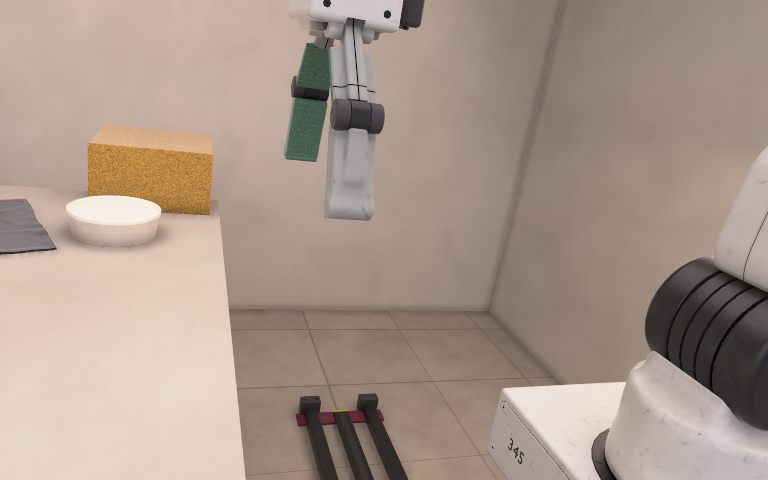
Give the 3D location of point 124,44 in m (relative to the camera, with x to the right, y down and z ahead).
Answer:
(-1.003, -0.755, 2.168)

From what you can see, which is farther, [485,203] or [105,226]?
[485,203]

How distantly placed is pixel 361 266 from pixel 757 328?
2.364 meters

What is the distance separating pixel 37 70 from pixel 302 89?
2.183 m

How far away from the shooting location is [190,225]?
53.12 inches

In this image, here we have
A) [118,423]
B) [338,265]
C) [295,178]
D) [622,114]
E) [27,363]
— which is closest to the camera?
[118,423]

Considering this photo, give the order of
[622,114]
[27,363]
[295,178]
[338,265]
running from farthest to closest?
[338,265] → [295,178] → [622,114] → [27,363]

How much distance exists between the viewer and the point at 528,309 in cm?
276.8

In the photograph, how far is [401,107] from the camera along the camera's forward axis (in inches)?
101.55

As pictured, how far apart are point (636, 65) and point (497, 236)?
3.638 ft

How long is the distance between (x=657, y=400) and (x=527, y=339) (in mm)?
2279

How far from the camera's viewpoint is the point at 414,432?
2018 mm

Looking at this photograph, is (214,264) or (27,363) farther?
(214,264)

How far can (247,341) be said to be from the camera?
242.6 cm

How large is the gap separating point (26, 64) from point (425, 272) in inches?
76.54

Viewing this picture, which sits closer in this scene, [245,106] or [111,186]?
[111,186]

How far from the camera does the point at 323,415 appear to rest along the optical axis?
2008 millimetres

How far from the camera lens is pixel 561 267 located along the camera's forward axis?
2.540 metres

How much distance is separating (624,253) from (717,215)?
0.421 meters

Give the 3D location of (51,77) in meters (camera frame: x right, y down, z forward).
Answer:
(-1.265, -0.618, 2.135)

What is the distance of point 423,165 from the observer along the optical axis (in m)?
2.712

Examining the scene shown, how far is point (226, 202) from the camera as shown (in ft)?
8.187

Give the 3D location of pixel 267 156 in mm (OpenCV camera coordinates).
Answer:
(-515, -369, 2478)
